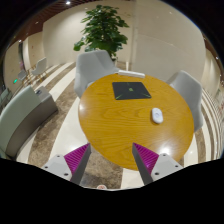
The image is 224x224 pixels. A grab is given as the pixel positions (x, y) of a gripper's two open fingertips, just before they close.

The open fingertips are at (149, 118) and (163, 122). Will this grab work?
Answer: Yes

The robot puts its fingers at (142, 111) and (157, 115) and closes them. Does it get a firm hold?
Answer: No

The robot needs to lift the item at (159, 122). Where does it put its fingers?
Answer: [[149, 114], [163, 117]]

